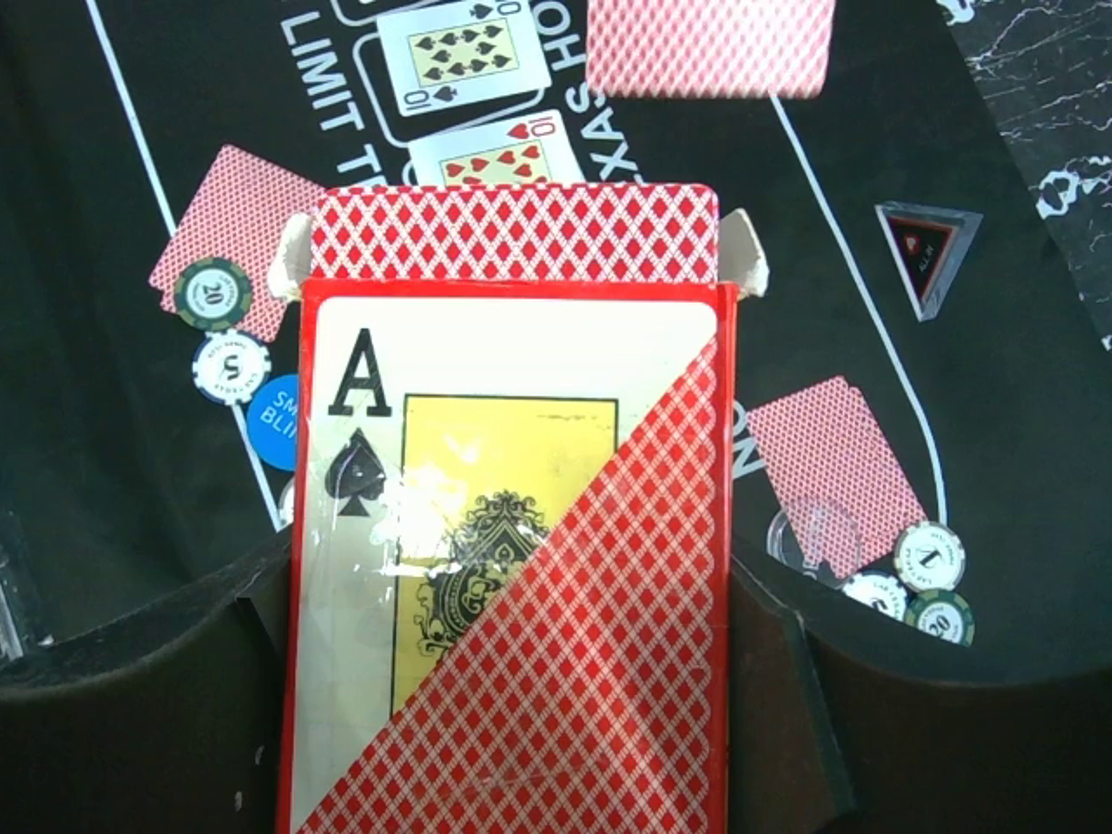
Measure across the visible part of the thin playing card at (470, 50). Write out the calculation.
Physical span ≈ 8.6 cm
Edge pixels: (388, 67), (537, 37)
Apparent span = √((537 − 388)² + (67 − 37)²) = 152 px
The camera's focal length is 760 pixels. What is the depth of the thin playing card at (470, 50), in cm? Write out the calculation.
Depth = focal length × physical span / apparent span = 760 × 8.6 / 152 = 43.0 cm
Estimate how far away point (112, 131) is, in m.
0.41
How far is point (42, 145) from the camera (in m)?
0.40
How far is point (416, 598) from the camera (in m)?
0.11
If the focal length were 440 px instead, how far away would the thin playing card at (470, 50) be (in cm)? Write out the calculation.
Depth = focal length × physical span / apparent span = 440 × 8.6 / 152 = 24.9 cm
